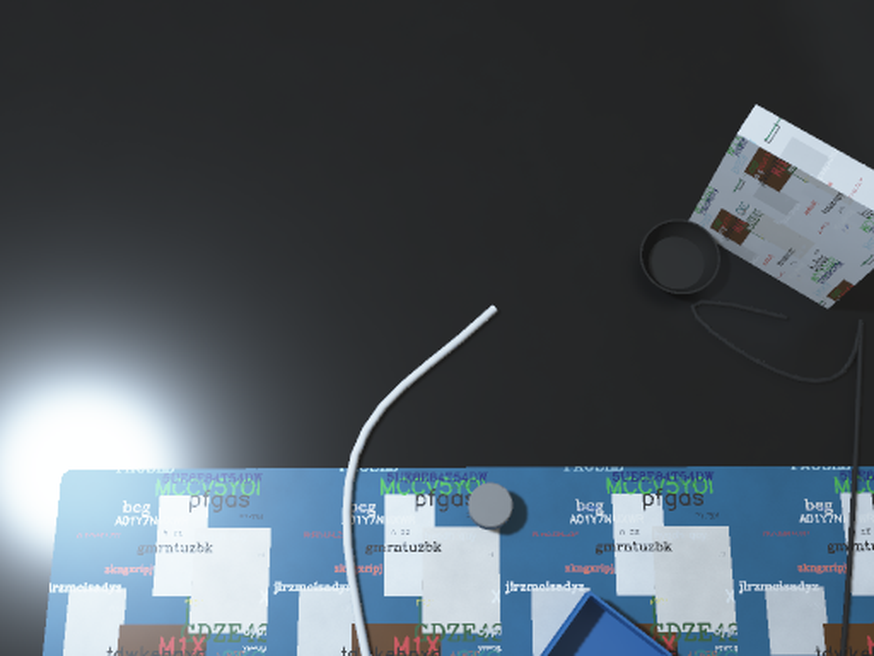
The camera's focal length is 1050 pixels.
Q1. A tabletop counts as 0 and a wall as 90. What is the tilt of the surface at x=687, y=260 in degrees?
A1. 0 deg.

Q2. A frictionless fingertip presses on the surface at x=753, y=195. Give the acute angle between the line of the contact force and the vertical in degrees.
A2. 90 deg.

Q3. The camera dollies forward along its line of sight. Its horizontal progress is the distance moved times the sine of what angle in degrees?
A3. 17 deg.

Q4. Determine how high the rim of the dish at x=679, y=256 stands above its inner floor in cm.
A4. 1.4 cm.

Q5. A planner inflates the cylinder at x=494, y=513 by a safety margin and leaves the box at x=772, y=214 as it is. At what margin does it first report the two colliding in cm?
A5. 26.0 cm.

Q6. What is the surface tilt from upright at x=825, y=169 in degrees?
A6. 89 deg.

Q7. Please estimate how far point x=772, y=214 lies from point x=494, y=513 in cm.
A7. 29.2 cm.

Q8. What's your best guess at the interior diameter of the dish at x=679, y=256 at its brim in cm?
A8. 5.9 cm.

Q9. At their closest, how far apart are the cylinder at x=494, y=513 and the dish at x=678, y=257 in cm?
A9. 19.7 cm.

